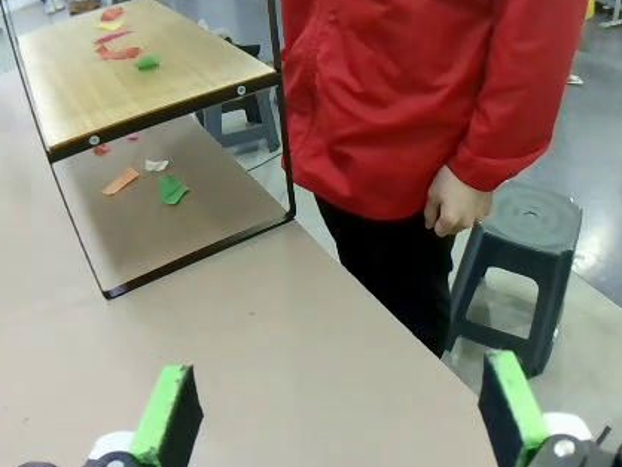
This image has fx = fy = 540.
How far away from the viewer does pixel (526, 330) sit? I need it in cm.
141.9 cm
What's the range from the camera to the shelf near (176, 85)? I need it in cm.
44.0 cm
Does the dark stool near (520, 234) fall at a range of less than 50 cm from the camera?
no
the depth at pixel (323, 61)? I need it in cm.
62.9 cm
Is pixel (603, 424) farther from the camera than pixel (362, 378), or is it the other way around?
pixel (603, 424)
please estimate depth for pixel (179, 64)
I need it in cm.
47.9 cm
